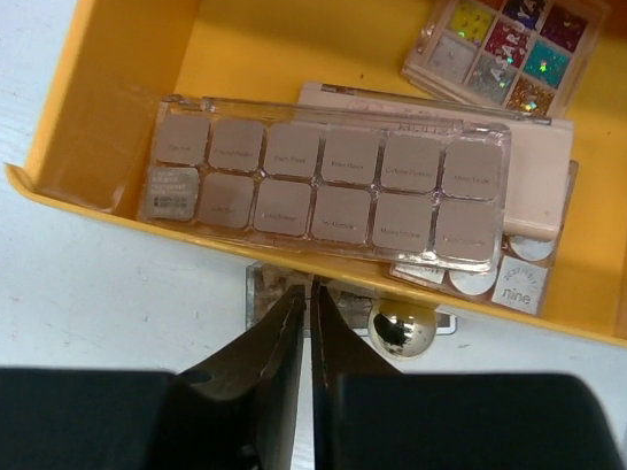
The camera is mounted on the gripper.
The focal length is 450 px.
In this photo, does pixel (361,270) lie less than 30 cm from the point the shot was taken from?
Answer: Yes.
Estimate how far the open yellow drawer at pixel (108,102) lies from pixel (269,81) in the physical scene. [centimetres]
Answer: About 7.6 cm, straight-line.
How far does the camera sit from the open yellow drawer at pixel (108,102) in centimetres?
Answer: Approximately 15.8 cm.
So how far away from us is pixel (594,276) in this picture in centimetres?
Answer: The depth is 19.4 cm.
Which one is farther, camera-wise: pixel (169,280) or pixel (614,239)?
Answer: Pixel (169,280), I'd say.
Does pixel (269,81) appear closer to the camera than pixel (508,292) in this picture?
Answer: No.
